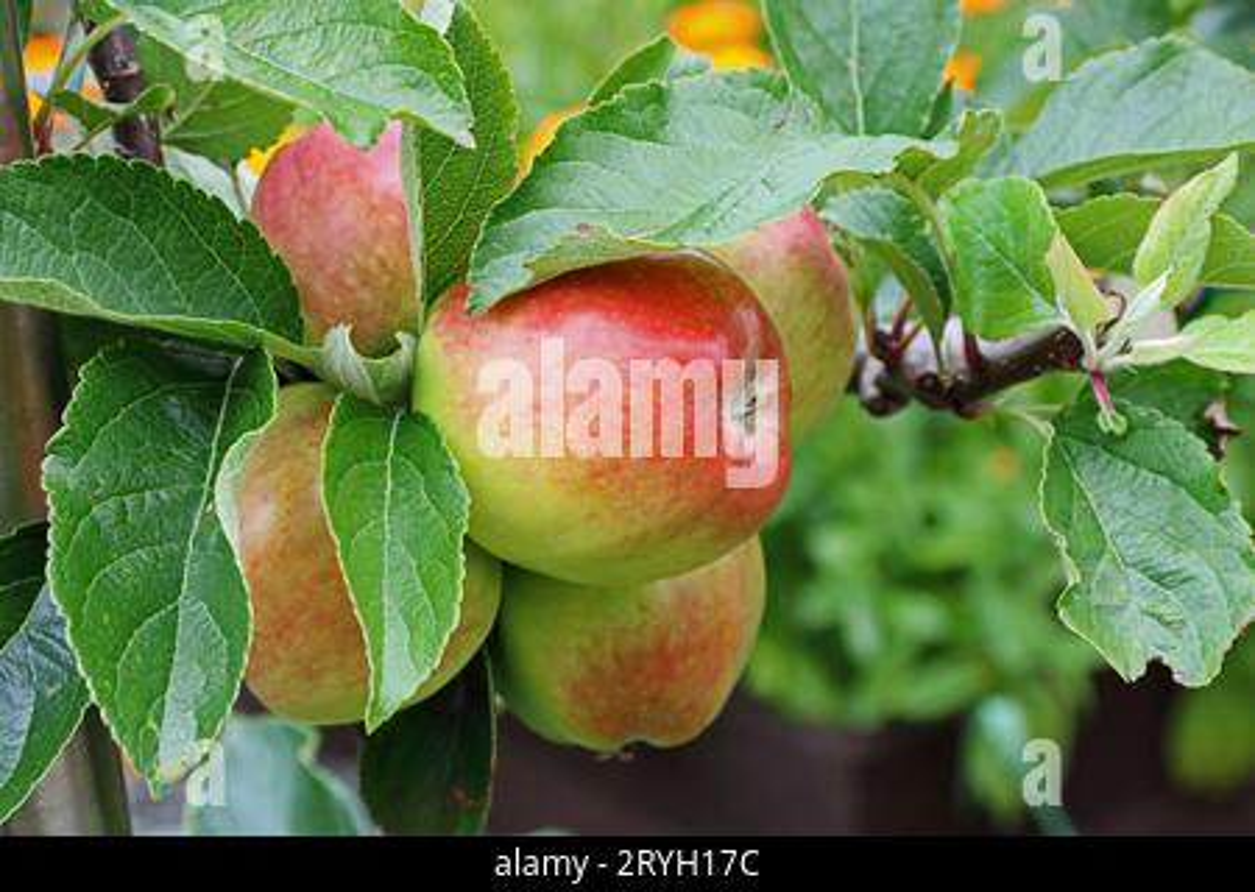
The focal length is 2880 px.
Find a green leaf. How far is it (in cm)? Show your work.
Position in the image: (667, 177)
Edge pixels: (483, 238), (946, 143)
Size in the image = √((946 − 483)² + (238 − 143)²) = 473 px
Physical size ≈ 8.7 cm
Distance = focal length × physical size ÷ size in the image = 2880 × 8.7 ÷ 473 = 53.0 cm
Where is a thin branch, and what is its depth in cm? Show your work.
Position in the image: (960, 372)
Edge pixels: (852, 388), (1083, 352)
Size in the image = √((1083 − 852)² + (388 − 352)²) = 234 px
Physical size ≈ 5.1 cm
Distance = focal length × physical size ÷ size in the image = 2880 × 5.1 ÷ 234 = 62.8 cm
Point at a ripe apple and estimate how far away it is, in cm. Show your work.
Position in the image: (612, 419)
Edge pixels: (419, 405), (785, 425)
Size in the image = √((785 − 419)² + (425 − 405)²) = 367 px
Physical size ≈ 6.8 cm
Distance = focal length × physical size ÷ size in the image = 2880 × 6.8 ÷ 367 = 53.4 cm
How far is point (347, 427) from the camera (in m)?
0.531
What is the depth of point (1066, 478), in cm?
56.9
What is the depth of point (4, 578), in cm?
55.3
